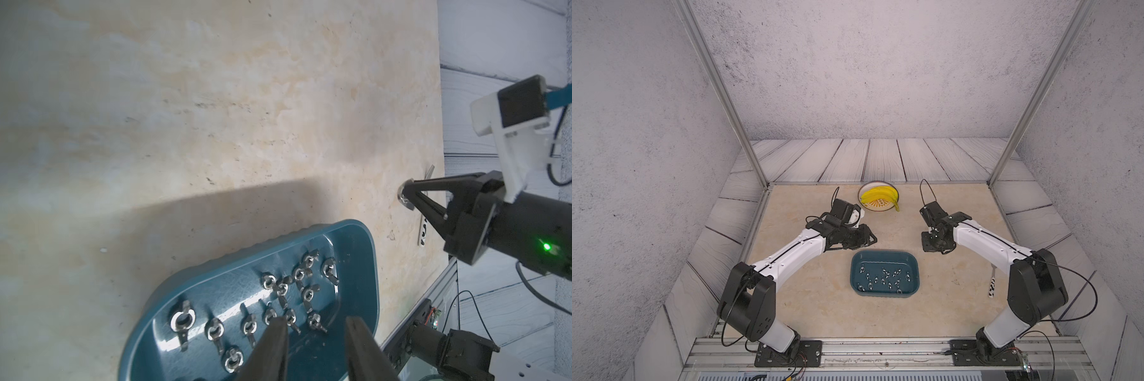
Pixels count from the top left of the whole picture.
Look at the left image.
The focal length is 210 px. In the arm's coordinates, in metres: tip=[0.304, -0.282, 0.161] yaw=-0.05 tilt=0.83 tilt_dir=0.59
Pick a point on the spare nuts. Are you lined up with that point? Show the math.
Spare nuts: pixel (280, 288)
Where the gripper would land if it went straight down: (208, 254)
Offset right in the image ≈ 0.078 m
Offset up in the image ≈ -0.049 m
Image right, in the arm's axes = (cos(yaw), sin(yaw)) = (cos(-0.05), sin(-0.05)) = (0.999, -0.050)
Image up, in the arm's axes = (-sin(yaw), cos(yaw)) = (0.050, 0.999)
Move = offset right × image right + offset up × image up = 0.078 × (0.999, -0.050) + (-0.049) × (0.050, 0.999) = (0.075, -0.053) m
Goal = tip + move = (0.304, -0.282) + (0.075, -0.053) = (0.379, -0.335) m
Distance to move = √(0.075² + (-0.053)²) = 0.092 m
Lined up (within 0.02 m)? 0.092 ≥ 0.02, so no
